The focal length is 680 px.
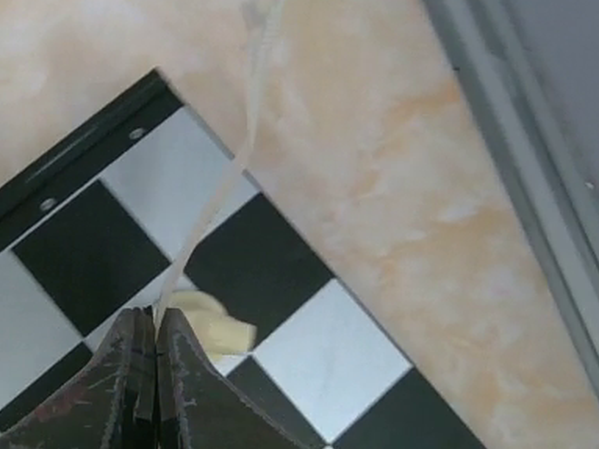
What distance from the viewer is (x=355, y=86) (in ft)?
0.89

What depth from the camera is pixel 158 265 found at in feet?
0.66

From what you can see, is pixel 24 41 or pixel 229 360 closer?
pixel 229 360

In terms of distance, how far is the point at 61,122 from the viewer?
0.783 ft

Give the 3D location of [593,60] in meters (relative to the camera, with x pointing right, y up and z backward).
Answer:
(0.119, 0.068, -0.307)

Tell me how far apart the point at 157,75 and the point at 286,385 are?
0.342 ft

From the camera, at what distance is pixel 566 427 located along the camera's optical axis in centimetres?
26.9

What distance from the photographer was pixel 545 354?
0.895 ft

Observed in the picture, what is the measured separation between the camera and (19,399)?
185 millimetres

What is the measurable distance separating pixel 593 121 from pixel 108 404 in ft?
0.93

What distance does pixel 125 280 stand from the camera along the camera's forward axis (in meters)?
0.20

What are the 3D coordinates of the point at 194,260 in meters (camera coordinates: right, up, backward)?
(-0.032, -0.011, -0.204)

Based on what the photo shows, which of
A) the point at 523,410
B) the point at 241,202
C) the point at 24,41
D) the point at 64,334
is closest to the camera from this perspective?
the point at 64,334

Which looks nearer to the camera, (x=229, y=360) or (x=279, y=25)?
(x=229, y=360)

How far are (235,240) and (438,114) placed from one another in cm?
11.2

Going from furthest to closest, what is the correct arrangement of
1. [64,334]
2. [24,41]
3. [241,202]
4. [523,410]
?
[523,410], [24,41], [241,202], [64,334]

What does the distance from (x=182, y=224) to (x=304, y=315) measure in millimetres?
46

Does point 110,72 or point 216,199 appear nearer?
point 216,199

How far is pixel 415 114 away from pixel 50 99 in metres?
0.14

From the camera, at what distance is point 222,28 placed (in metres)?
0.26

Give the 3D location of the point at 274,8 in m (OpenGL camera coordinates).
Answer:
(-0.011, 0.085, -0.269)

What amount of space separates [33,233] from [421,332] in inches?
5.70

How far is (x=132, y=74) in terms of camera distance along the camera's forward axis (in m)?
0.25
